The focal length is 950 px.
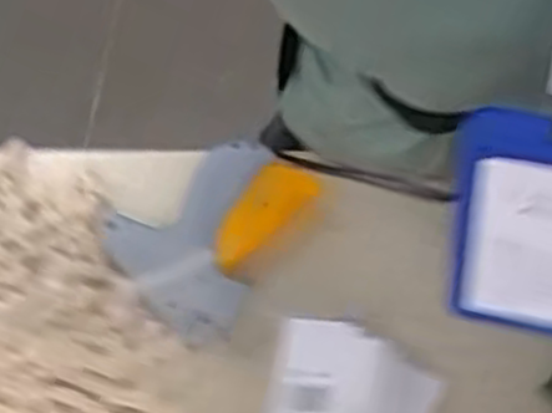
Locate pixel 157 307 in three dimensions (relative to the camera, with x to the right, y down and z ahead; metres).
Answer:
(-0.061, 0.052, 0.498)

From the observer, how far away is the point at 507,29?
0.337m

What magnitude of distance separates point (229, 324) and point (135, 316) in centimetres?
5.0

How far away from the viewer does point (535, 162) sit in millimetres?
310

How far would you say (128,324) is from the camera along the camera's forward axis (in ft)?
1.669

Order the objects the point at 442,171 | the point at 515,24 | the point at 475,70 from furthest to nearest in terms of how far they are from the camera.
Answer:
1. the point at 442,171
2. the point at 475,70
3. the point at 515,24

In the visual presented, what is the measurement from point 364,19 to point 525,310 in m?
0.127

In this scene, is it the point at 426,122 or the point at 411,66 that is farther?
the point at 426,122

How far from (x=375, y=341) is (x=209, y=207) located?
0.128 metres

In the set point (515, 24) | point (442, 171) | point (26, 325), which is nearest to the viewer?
point (515, 24)

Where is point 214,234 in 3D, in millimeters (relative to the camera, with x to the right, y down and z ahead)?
(-33, 15, 525)

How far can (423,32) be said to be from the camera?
14.01 inches

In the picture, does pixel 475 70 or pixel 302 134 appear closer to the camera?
pixel 475 70

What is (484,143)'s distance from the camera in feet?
1.022

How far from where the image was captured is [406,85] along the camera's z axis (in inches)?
15.82

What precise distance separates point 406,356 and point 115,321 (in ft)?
0.498

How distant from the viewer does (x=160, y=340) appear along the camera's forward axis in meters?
0.498

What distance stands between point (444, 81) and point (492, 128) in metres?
0.081

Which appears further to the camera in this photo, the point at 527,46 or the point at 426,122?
the point at 426,122

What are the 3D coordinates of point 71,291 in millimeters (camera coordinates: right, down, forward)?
(-105, 44, 501)

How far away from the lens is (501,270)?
1.142 feet

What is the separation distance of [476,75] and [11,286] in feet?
0.858

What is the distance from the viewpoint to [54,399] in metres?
0.467
